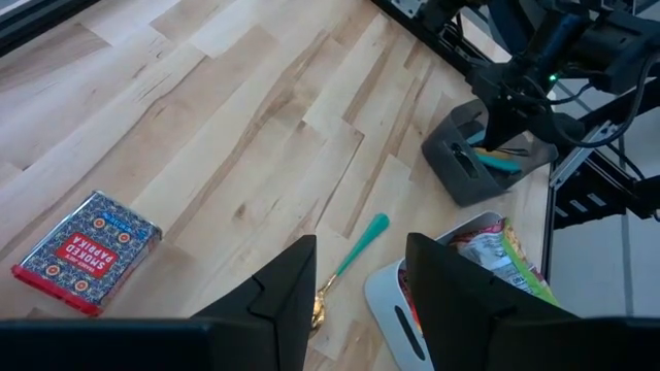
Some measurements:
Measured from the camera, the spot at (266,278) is 2.9 inches away.
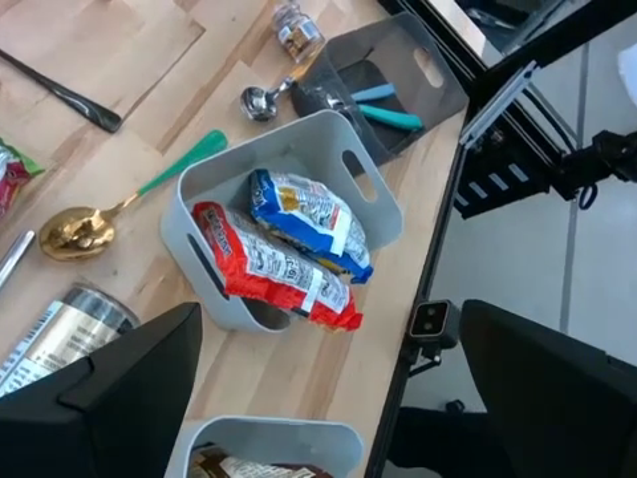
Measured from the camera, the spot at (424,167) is 23.4 inches away.
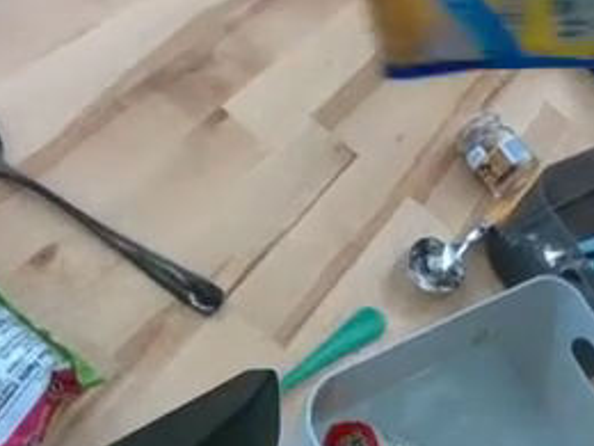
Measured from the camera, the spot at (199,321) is 16.5 inches away.
